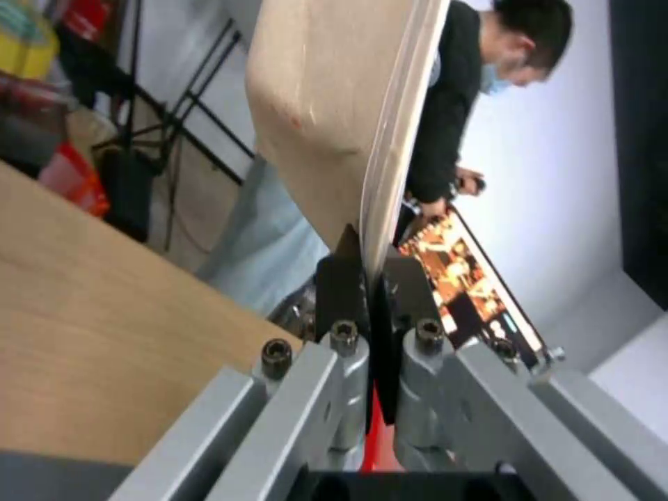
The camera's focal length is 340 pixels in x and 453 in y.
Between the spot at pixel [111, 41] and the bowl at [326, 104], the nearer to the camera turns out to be the bowl at [326, 104].
